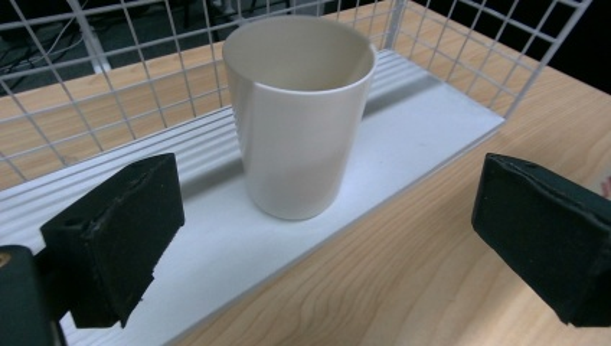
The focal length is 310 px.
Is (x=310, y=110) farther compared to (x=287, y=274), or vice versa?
(x=287, y=274)

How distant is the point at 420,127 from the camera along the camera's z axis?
27.4 centimetres

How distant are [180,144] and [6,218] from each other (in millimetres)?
112

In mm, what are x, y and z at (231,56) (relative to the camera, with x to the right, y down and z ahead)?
(-36, -56, 150)

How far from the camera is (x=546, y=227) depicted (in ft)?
0.22

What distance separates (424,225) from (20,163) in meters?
0.30

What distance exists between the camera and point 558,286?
0.07 m

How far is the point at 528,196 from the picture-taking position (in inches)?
2.76

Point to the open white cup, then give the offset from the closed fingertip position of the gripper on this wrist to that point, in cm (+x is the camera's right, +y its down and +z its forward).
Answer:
(300, 114), offset (-1.2, -2.6, 2.0)

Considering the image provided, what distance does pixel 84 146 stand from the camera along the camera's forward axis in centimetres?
24.6

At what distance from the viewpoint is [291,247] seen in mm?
192

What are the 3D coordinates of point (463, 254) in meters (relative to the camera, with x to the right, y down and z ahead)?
(0.109, 0.056, 0.215)

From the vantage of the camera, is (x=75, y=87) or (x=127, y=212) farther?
(x=75, y=87)

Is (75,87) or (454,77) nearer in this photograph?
(75,87)

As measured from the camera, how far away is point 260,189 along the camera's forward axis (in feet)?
0.61

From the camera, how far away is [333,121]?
13.8 centimetres

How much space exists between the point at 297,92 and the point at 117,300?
0.296 ft

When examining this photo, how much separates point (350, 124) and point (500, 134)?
0.23 meters
